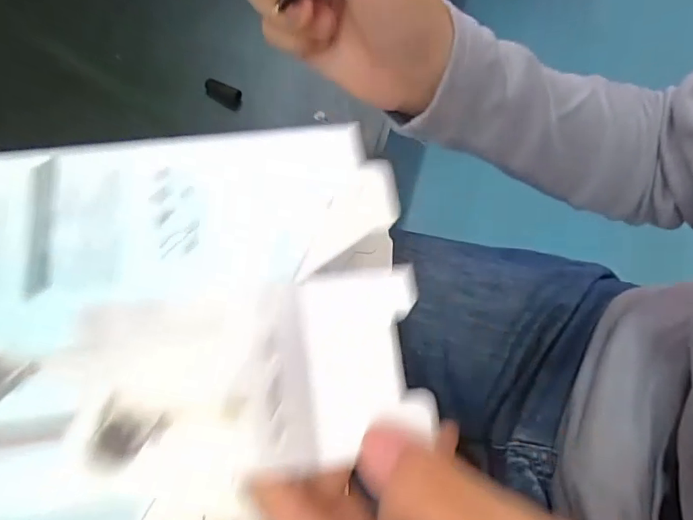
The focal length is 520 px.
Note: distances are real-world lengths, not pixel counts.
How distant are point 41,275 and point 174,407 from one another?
6.1 centimetres

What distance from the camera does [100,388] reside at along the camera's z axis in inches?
6.14

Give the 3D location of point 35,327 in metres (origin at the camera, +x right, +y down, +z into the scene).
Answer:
(-0.095, 0.021, 0.160)

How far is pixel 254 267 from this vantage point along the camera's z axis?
172mm

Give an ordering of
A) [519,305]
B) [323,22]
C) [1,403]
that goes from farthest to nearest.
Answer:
1. [519,305]
2. [323,22]
3. [1,403]

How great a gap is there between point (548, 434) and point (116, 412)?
322mm

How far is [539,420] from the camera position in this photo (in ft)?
1.267

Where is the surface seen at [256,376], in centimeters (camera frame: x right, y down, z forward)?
(-2.8, 3.6, 16.2)

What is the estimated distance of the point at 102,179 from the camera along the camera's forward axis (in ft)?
0.589

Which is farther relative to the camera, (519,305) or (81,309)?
(519,305)

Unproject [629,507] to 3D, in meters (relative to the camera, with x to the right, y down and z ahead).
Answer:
(0.168, 0.147, 0.310)

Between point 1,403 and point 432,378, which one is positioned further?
point 432,378

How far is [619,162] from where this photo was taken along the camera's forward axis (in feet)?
1.028

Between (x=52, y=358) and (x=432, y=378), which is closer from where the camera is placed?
(x=52, y=358)

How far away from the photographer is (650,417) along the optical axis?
0.326m

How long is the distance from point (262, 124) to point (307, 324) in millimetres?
231

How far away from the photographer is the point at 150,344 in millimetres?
162

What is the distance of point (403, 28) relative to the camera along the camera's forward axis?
22.1 cm

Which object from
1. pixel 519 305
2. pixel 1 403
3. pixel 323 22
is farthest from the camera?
pixel 519 305

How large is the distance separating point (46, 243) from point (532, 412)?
34.5 centimetres

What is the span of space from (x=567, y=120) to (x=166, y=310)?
23.9 centimetres

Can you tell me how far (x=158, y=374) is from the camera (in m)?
0.158

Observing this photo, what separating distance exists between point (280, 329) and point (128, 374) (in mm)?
47
